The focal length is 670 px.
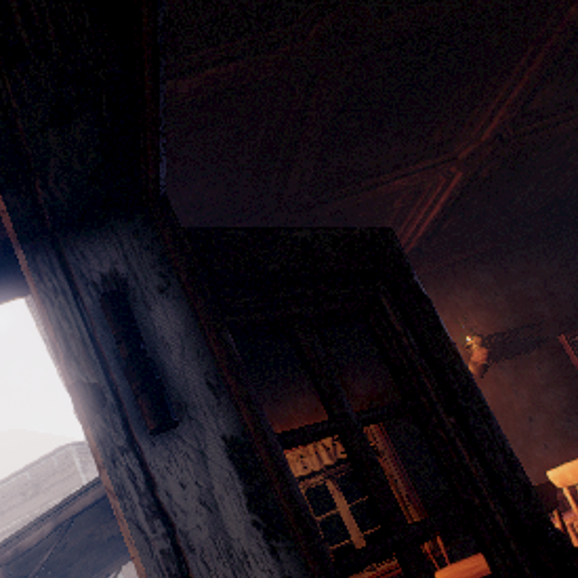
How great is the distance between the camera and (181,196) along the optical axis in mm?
4863

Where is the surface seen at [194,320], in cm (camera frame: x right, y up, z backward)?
(-19, -7, -135)

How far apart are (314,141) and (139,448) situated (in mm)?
4105

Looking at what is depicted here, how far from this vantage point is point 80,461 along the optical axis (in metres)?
30.8

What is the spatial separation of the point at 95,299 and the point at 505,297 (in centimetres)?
769

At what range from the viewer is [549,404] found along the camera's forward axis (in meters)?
7.92

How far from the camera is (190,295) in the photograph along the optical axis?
4.42 feet

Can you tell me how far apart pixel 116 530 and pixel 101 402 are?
1136 centimetres

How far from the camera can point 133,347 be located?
1.27 m

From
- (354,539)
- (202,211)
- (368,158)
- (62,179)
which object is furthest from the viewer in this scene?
(354,539)

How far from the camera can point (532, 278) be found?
28.3ft

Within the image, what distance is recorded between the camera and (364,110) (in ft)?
16.5

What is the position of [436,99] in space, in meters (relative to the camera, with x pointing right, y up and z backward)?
(1.02, 1.32, -5.39)

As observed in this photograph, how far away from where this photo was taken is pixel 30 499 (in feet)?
101

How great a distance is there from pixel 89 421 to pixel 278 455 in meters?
0.36

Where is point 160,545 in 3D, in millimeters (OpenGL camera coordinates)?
(-232, -462, -1138)

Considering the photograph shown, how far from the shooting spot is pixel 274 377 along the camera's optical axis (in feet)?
24.6

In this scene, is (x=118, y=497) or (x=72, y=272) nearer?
(x=118, y=497)

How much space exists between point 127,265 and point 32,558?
8598mm

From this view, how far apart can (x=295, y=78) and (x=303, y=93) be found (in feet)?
0.59

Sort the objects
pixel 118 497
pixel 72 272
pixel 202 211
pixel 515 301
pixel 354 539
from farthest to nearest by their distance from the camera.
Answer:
pixel 515 301 → pixel 354 539 → pixel 202 211 → pixel 72 272 → pixel 118 497

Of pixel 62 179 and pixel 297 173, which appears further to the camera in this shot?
pixel 297 173
